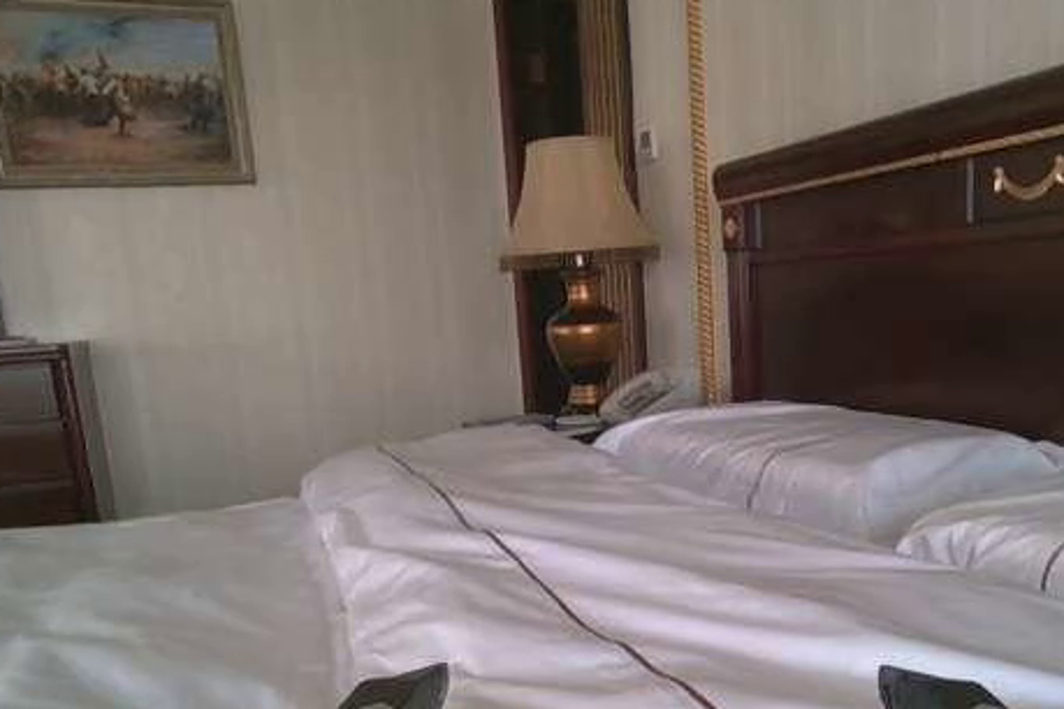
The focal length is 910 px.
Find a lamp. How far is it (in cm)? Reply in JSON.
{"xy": [578, 223], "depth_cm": 232.6}
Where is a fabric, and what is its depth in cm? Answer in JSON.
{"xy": [851, 473], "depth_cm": 125.0}
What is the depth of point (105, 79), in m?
3.023
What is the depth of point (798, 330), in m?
1.921
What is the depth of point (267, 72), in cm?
323.4
